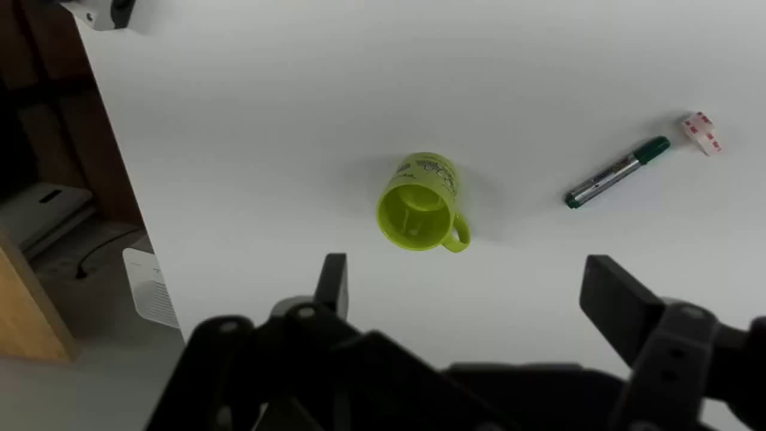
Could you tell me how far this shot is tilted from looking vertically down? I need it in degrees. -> 32°
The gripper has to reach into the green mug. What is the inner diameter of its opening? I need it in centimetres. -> 8 cm
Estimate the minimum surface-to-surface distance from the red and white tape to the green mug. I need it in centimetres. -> 23 cm
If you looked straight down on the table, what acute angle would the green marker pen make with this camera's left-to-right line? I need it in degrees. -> 45°
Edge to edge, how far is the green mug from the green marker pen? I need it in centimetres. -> 12 cm
